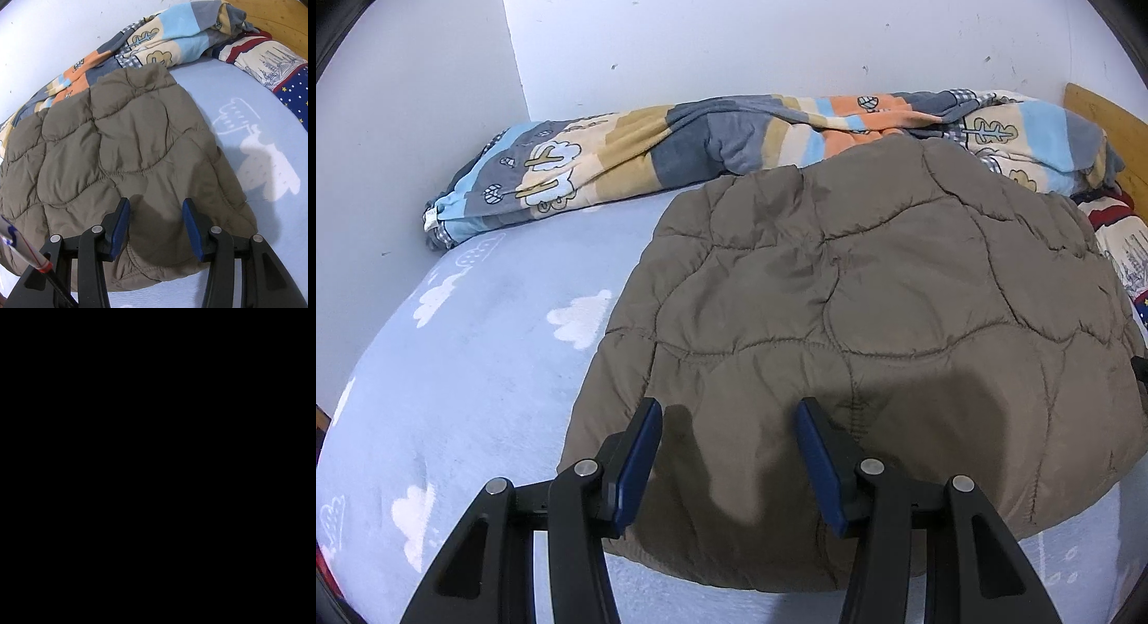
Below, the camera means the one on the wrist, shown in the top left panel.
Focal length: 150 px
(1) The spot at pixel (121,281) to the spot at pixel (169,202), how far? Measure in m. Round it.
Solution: approx. 0.09 m
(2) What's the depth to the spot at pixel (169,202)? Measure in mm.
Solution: approx. 120 mm
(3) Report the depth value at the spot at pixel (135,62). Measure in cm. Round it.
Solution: approx. 38 cm
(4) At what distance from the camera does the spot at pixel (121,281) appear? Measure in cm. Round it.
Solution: approx. 9 cm
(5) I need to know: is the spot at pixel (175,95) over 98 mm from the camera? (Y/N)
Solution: Y
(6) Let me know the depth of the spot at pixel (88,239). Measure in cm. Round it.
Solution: approx. 6 cm
